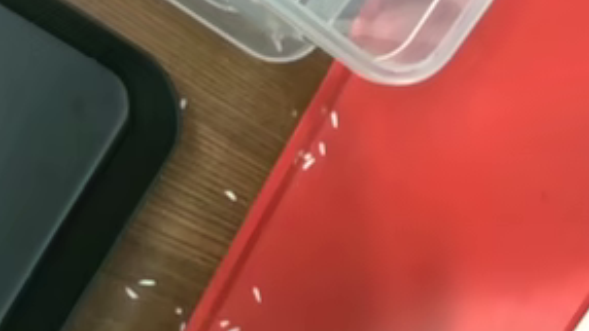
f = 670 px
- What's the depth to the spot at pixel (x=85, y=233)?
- 25.3cm
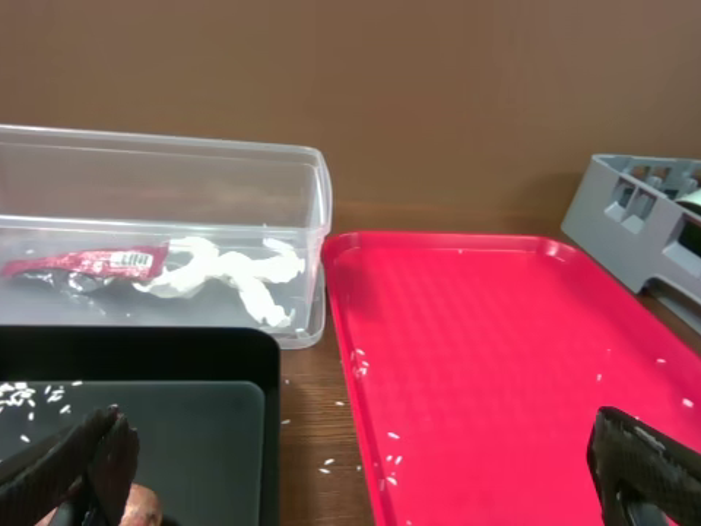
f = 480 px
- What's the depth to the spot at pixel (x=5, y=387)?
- 30.6cm
